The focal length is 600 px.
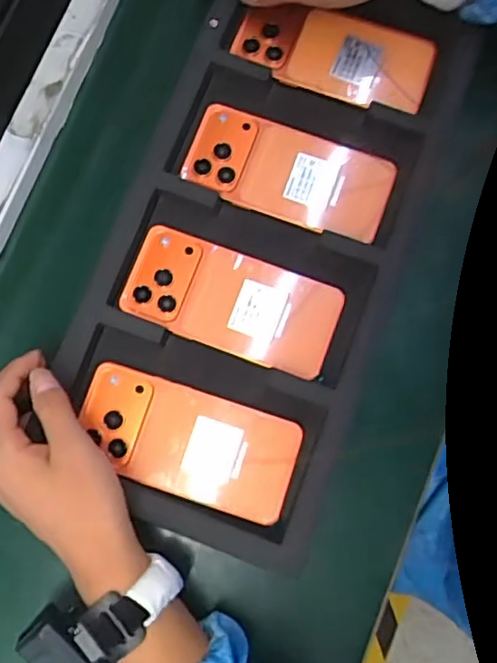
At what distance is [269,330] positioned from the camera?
46.6 cm

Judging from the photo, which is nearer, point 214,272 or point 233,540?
point 233,540

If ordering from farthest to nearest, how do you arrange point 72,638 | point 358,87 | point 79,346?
point 358,87 → point 79,346 → point 72,638

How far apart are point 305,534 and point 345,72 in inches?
14.57

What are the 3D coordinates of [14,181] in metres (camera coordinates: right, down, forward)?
(-0.191, -0.122, 0.489)

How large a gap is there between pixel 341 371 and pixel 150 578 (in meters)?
0.198

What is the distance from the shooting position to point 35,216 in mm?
490

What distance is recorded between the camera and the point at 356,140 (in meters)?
0.492

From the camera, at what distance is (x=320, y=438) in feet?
1.458

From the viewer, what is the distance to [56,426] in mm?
395

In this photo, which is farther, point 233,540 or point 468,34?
point 468,34

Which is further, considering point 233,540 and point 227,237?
point 227,237

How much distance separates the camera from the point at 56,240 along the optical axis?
0.490 metres

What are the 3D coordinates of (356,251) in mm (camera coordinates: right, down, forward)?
(84, -62, 470)

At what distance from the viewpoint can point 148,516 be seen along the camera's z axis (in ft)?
1.390

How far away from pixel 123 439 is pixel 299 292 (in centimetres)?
17.4

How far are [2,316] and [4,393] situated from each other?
0.282 feet

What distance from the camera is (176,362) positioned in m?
0.459

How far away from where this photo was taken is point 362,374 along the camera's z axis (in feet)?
1.488

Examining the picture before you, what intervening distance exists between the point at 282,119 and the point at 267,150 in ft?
0.116

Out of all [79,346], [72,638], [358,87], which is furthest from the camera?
[358,87]

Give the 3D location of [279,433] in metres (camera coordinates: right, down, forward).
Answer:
(0.023, 0.076, 0.449)

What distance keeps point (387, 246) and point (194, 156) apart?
0.561ft
